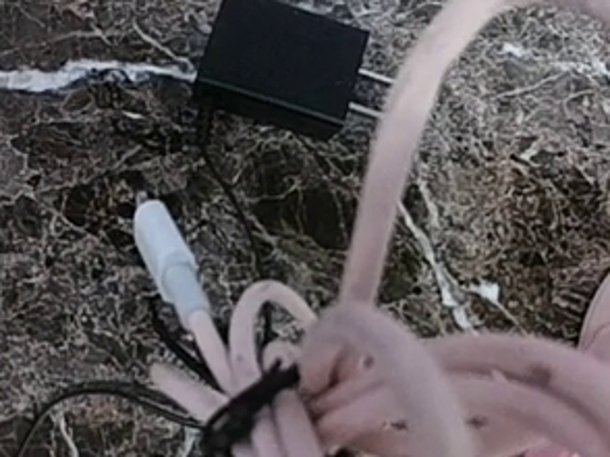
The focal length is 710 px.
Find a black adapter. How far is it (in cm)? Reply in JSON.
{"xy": [281, 63], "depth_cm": 20.9}
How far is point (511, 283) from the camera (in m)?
0.259
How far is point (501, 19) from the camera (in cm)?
26.1
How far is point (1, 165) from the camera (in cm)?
20.7
